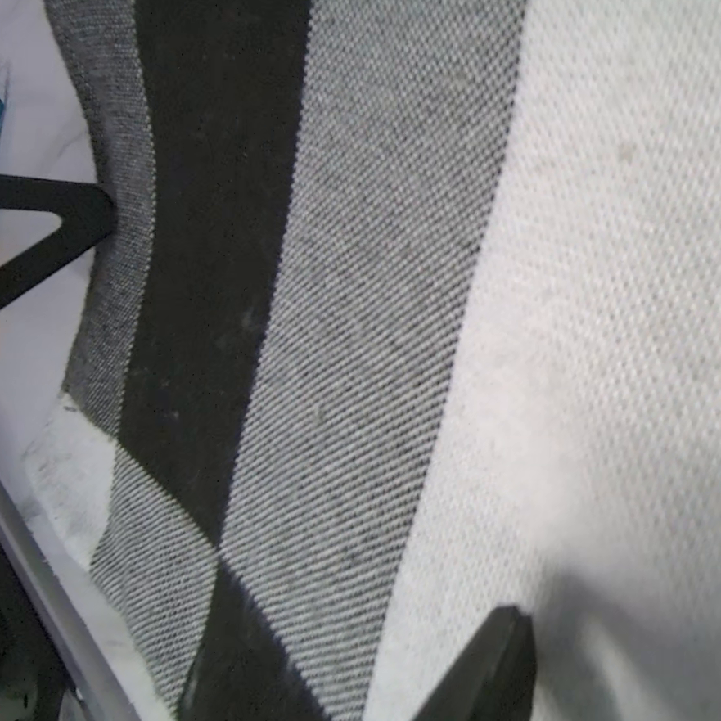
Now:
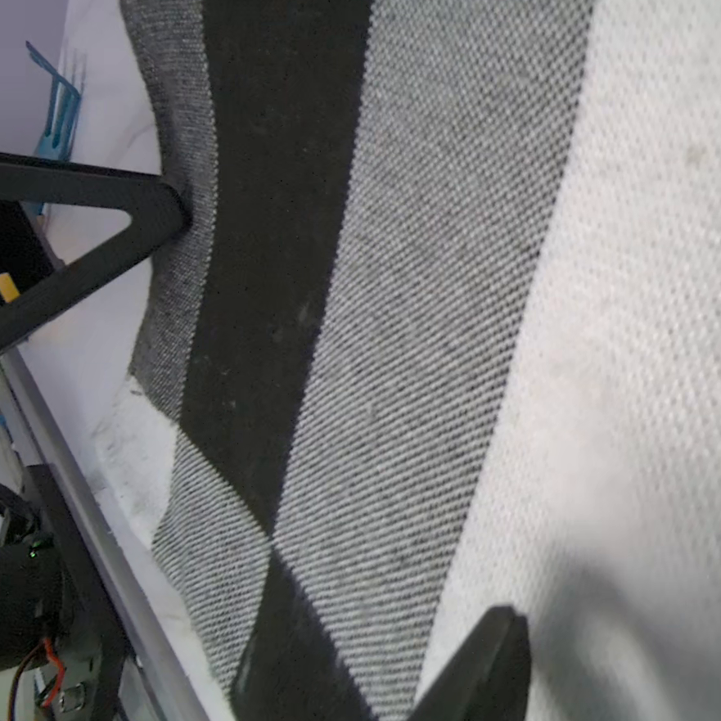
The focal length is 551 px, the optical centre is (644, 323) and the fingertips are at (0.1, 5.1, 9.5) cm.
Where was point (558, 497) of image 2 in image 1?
[506, 483]
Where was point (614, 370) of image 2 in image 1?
[559, 356]
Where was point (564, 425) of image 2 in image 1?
[511, 412]
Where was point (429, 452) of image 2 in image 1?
[377, 450]
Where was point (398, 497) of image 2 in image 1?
[347, 496]
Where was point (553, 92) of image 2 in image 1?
[490, 93]
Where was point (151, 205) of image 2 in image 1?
[84, 207]
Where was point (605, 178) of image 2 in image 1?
[540, 174]
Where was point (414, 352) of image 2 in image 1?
[361, 351]
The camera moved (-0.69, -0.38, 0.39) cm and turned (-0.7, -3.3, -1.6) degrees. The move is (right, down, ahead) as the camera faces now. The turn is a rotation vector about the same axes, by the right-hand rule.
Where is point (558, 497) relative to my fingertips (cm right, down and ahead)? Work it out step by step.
Same point in image 1: (506, 483)
Lens distortion: small
With the camera's turn undone = (506, 483) rotated by (0.7, 3.3, 1.6) degrees = (535, 470)
Disparity in y = 470 − 497 = -27 px
Pixels from centre = 470 − 323 = 147 px
Depth = (focal length × move down − pixels from centre × move ahead) ÷ disparity = (551 × (-0.38) − 147 × 0.39) ÷ (-27) = (-209.38 − 57.33) ÷ (-27) = -266.71 ÷ (-27) = 9.9 cm
Right of the camera ≈ -1.5 cm
Down from the camera ≈ 2.9 cm
Offset = (right, down, depth) − fingertips = (-1.5, 2.9, 9.9) − (0.1, 5.1, 9.5) = (-1.6, -2.2, 0.4) cm
Between the fingers? maybe
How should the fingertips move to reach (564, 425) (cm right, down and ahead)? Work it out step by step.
Same point in image 1: (511, 412)
Lens distortion: small
With the camera's turn undone = (511, 412) rotated by (0.7, 3.3, 1.6) degrees = (542, 401)
Disparity in y = 401 − 425 = -24 px
Pixels from centre = 401 − 323 = 78 px
Depth = (focal length × move down − pixels from centre × move ahead) ÷ disparity = (551 × (-0.38) − 78 × 0.39) ÷ (-24) = (-209.38 − 30.42) ÷ (-24) = -239.8 ÷ (-24) = 10.0 cm
Right of the camera ≈ -1.4 cm
Down from the camera ≈ 1.7 cm
Offset = (right, down, depth) − fingertips = (-1.4, 1.7, 10.0) − (0.1, 5.1, 9.5) = (-1.5, -3.4, 0.5) cm
Between the fingers? no
